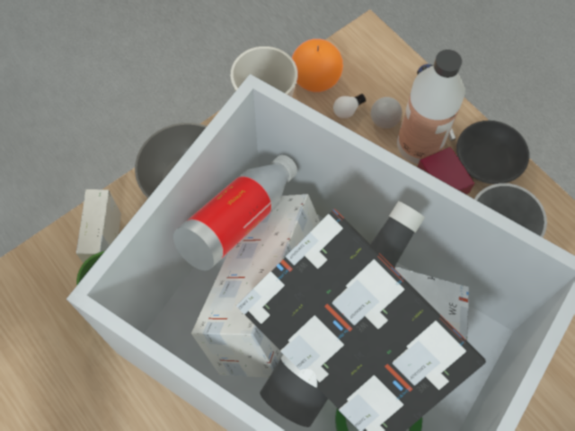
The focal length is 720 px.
The block located at (447, 170) has a depth from the camera of 938 mm.
Along the camera's viewing axis, the box located at (97, 224) is 860 mm out.
Of the bottle located at (431, 108) and point (329, 107), the more remote from the camera is point (329, 107).
